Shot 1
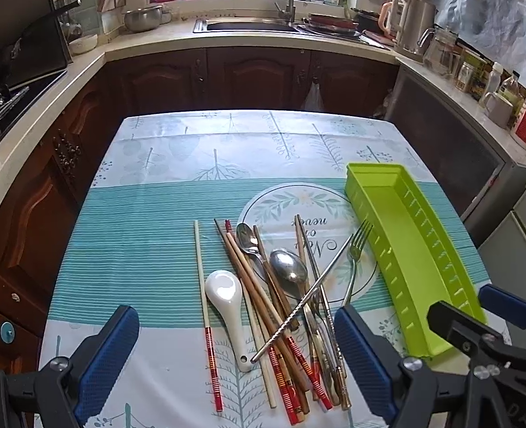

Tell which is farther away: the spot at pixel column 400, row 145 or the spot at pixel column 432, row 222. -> the spot at pixel column 400, row 145
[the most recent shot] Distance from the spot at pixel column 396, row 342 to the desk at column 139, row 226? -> 36.7 centimetres
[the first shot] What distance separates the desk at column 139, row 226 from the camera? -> 34.7 centimetres
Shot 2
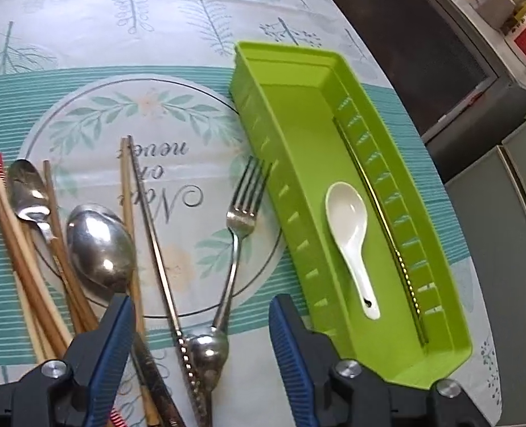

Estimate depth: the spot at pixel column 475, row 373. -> 28.4 centimetres
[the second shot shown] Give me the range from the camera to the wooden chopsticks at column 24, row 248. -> 17.0 centimetres
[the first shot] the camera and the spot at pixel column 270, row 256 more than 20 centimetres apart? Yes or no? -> yes
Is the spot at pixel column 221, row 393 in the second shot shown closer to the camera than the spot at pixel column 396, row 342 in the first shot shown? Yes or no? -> yes
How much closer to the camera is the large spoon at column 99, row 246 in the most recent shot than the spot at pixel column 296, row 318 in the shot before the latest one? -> 8.9 centimetres
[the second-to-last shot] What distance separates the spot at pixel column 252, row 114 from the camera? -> 57.0 centimetres
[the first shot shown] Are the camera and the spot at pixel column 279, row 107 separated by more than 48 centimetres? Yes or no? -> yes
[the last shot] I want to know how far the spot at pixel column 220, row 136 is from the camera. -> 27.4 centimetres
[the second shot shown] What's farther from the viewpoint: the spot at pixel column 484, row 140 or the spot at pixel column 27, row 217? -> the spot at pixel column 484, row 140
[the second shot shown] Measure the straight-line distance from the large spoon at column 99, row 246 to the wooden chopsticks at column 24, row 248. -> 4.7 centimetres
